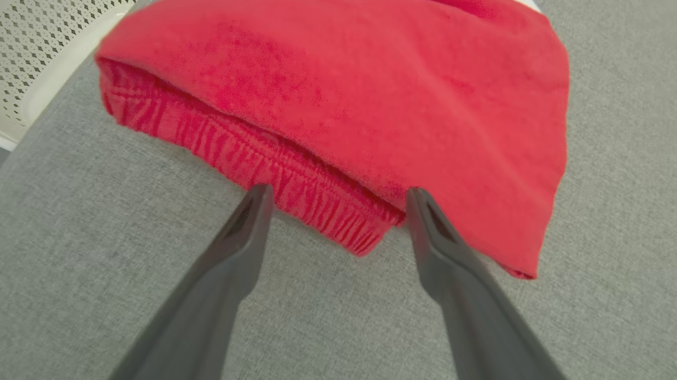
depth from camera for the basket at pixel (26,31)
I need it in centimeters. -> The basket at pixel (26,31) sits about 38.4 centimeters away.
Depth reading at the surface at (438,14)? I need it in centimeters. -> Close to 13.5 centimeters.
Depth to the surface at (89,241), please. I need it in centimeters. -> Roughly 14.2 centimeters from the viewpoint.
quick check: the table at pixel (647,217) or the garment at pixel (370,80) closer to cam? -> Pretty sure it's the garment.
